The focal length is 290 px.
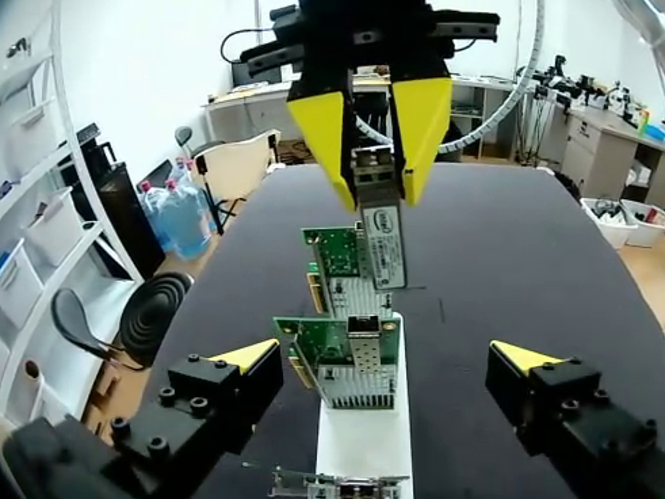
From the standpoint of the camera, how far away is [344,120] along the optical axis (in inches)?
4.88

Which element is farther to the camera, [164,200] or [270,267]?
[164,200]

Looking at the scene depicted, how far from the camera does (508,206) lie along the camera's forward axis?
439 millimetres

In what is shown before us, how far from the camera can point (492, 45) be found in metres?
1.918

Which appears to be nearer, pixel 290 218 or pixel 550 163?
pixel 290 218

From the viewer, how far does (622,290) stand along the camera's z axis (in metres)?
0.248

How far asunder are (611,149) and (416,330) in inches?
75.79

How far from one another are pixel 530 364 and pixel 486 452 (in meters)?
0.183

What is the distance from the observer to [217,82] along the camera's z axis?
248.6 cm

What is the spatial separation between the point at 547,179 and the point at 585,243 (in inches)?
9.38

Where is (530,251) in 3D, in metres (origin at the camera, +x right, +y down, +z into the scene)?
(0.289, 0.005, 0.348)

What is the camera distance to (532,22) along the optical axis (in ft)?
5.231

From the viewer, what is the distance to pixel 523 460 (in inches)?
6.15

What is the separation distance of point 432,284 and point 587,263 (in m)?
0.260

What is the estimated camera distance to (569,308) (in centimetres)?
26.0

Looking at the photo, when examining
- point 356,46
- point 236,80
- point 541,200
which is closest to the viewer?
point 356,46

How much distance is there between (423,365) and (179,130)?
2.420 metres

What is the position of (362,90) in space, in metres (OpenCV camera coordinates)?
(0.190, -1.235, 1.965)

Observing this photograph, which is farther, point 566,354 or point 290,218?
point 290,218

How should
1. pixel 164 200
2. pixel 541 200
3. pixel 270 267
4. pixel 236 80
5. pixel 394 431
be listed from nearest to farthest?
pixel 394 431
pixel 270 267
pixel 541 200
pixel 164 200
pixel 236 80

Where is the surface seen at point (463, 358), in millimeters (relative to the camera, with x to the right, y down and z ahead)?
(129, 113, 253)

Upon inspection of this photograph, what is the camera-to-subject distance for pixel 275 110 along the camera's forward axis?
111.03 inches

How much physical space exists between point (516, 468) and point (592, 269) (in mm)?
318
